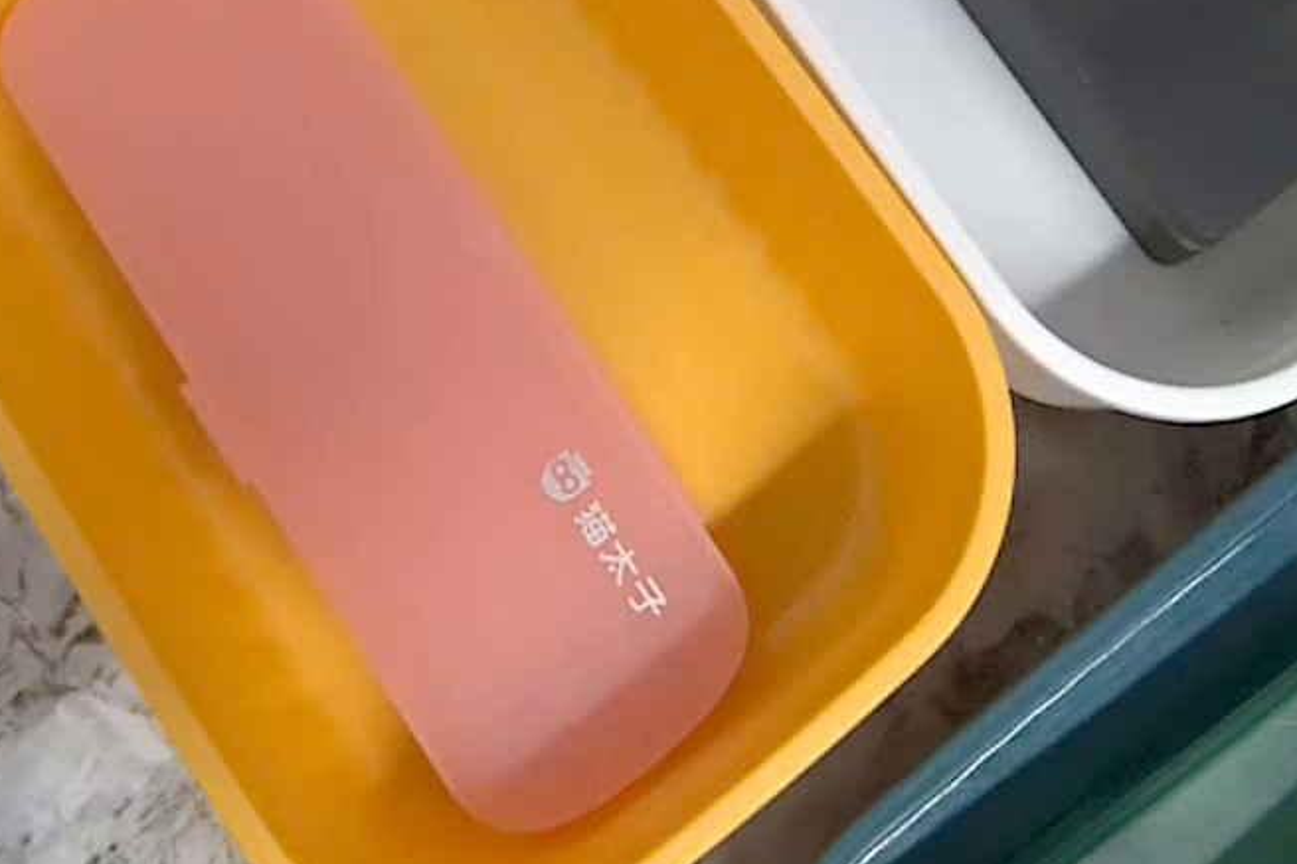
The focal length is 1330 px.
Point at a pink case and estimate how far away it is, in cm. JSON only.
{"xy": [345, 378], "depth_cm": 28.9}
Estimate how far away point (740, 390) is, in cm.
31.3
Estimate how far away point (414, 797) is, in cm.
27.9
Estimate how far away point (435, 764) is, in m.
0.275
